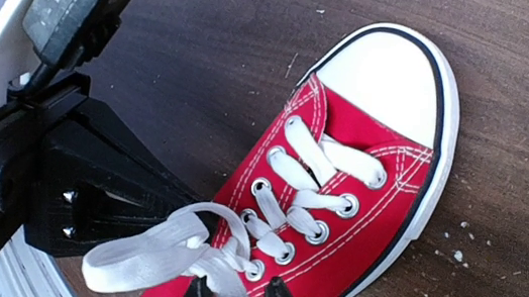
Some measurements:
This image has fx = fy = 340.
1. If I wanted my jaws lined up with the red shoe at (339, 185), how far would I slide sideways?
The lateral offset of the red shoe at (339, 185) from the gripper fingertips is 4.2 centimeters right.
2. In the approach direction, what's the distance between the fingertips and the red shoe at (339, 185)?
Measured along the approach axis, the fingertips are short of the red shoe at (339, 185) by 4.6 centimeters.
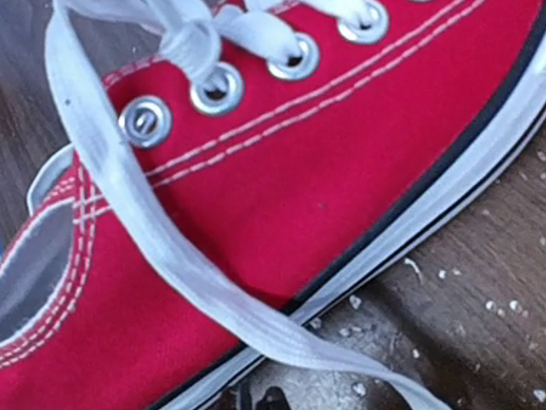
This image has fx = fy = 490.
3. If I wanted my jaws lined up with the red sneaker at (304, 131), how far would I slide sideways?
The lateral offset of the red sneaker at (304, 131) from the gripper fingertips is 0.9 centimeters right.
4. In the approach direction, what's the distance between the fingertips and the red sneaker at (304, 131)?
Measured along the approach axis, the fingertips are short of the red sneaker at (304, 131) by 2.3 centimeters.
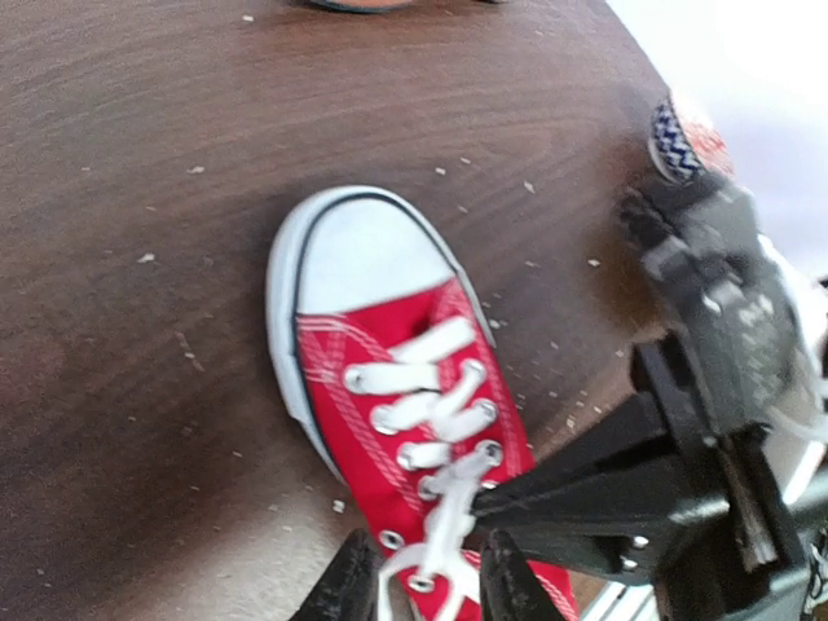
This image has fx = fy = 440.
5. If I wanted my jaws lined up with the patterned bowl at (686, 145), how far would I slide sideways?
The lateral offset of the patterned bowl at (686, 145) from the gripper fingertips is 22.2 centimeters right.
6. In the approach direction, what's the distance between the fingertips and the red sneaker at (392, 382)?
Measured along the approach axis, the fingertips are short of the red sneaker at (392, 382) by 6.2 centimeters.
